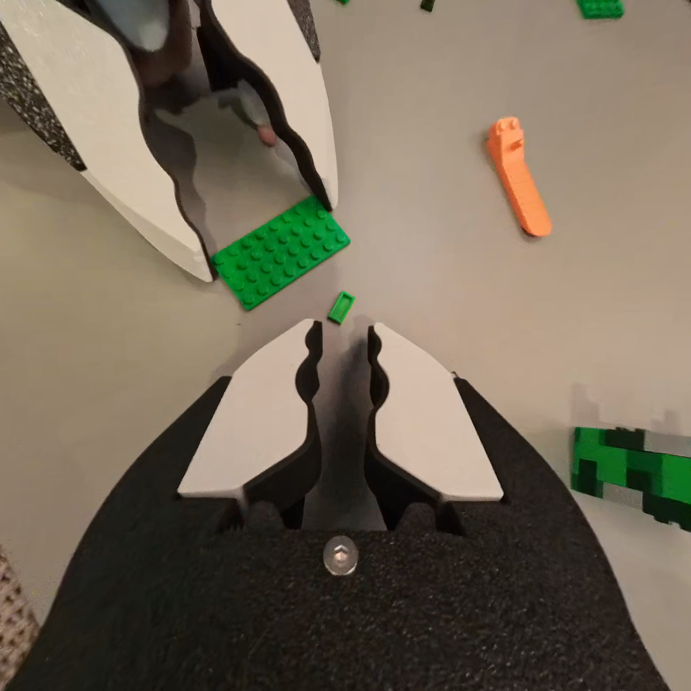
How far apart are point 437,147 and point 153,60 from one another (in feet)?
0.485

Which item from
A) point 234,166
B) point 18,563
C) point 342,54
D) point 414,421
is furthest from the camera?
point 342,54

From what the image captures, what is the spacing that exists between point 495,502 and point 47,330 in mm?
181

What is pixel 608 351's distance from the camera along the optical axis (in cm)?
17.1

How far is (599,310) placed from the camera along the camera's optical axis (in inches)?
6.92

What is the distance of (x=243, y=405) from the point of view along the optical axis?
0.271 ft

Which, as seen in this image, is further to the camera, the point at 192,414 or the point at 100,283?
the point at 100,283

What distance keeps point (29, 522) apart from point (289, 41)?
212 millimetres

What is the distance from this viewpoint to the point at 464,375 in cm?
15.7

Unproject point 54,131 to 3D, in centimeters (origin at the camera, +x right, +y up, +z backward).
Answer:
(-9.0, 6.6, -9.3)

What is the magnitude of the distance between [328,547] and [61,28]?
0.151 m

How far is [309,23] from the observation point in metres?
0.114

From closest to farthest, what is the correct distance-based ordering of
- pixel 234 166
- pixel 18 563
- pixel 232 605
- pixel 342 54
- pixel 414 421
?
pixel 232 605 < pixel 414 421 < pixel 18 563 < pixel 234 166 < pixel 342 54

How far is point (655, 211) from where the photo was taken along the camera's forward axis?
196mm

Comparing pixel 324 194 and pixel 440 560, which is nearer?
pixel 440 560

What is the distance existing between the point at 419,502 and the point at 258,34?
159 mm

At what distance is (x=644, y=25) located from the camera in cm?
22.7

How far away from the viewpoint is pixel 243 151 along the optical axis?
16.2cm

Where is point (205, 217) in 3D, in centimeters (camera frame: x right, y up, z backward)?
(-7.1, 6.5, -15.2)

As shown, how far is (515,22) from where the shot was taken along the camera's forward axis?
0.209 metres

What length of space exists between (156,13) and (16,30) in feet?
0.165

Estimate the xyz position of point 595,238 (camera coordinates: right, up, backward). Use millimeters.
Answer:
(153, 65, -185)

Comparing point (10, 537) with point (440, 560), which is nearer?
point (440, 560)
